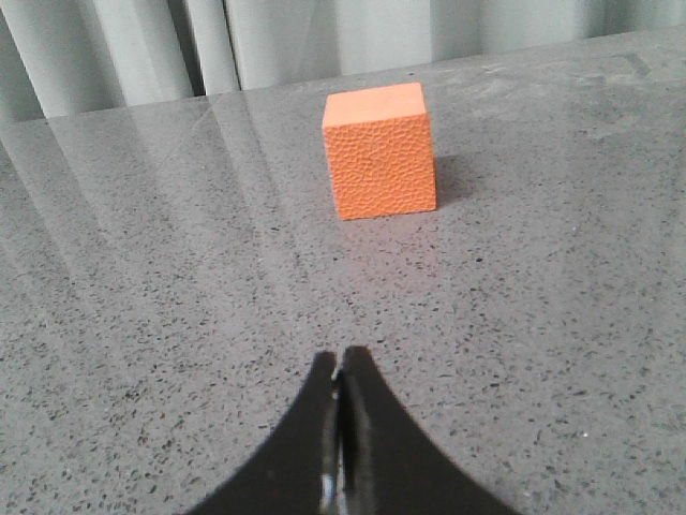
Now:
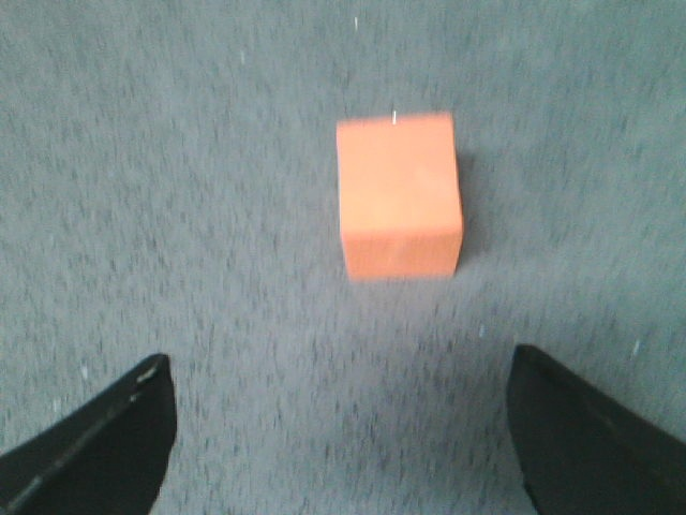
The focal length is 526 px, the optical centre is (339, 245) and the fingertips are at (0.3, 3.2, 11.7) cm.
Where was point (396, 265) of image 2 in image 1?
[378, 191]
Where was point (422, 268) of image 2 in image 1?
[404, 198]
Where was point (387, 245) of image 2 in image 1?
[364, 134]
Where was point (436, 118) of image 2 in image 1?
[408, 84]
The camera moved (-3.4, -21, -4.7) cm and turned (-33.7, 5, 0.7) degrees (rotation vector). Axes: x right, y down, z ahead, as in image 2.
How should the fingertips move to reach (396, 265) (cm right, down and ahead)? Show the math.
In image 1: (378, 191)
Lens distortion: small
Corrected for the turn = (378, 191) rotated by (33.7, -5, -0.7) degrees = (332, -189)
Parallax in y = -189 − 265 = -454 px
Pixels from centre = -189 − 245 = -434 px
Depth = (focal length × move down − pixels from centre × move ahead) / parallax = (526 × (-21) − (-434) × (-4.7)) / (-454) = (-11046 − 2039.8) / (-454) = -13085.8 / (-454) = 28.8 cm
Right of the camera = (x − centre x) × depth / focal length = (396 − 339) × 28.8 / 526 = 3.1 cm
Down from the camera = (y − centre y) × depth / focal length = (265 − 245) × 28.8 / 526 = 1.1 cm
From the fingertips = (right, down, depth) − fingertips = (3.1, 1.1, 28.8) − (0.3, 3.2, 11.7) = (2.8, -2.1, 17.1) cm
Is that point where the fingertips would close? no
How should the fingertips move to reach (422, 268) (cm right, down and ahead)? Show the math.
In image 1: (404, 198)
Lens distortion: small
Corrected for the turn = (404, 198) rotated by (33.7, -5, -0.7) degrees = (365, -177)
Parallax in y = -177 − 268 = -445 px
Pixels from centre = -177 − 245 = -422 px
Depth = (focal length × move down − pixels from centre × move ahead) / parallax = (526 × (-21) − (-422) × (-4.7)) / (-445) = (-11046 − 1983.4) / (-445) = -13029.4 / (-445) = 29.3 cm
Right of the camera = (x − centre x) × depth / focal length = (422 − 339) × 29.3 / 526 = 4.6 cm
Down from the camera = (y − centre y) × depth / focal length = (268 − 245) × 29.3 / 526 = 1.3 cm
From the fingertips = (right, down, depth) − fingertips = (4.6, 1.3, 29.3) − (0.3, 3.2, 11.7) = (4.3, -1.9, 17.6) cm
Is that point where the fingertips would close? no
